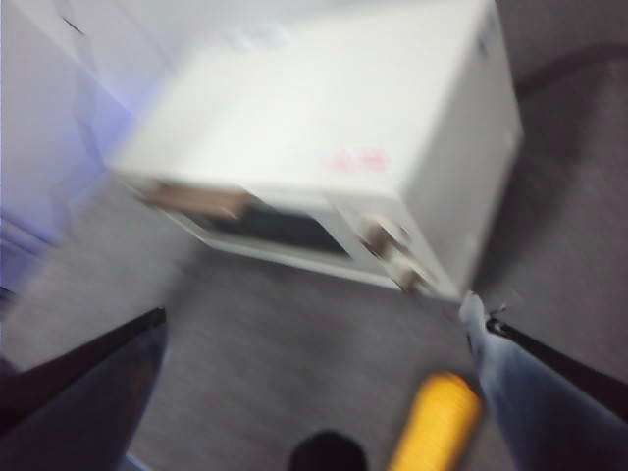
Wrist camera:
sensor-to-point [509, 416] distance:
4.3 in.
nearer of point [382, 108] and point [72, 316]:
Point [382, 108].
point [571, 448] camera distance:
3.5 in.
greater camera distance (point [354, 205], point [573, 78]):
Point [573, 78].
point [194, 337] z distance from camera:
22.1 in.
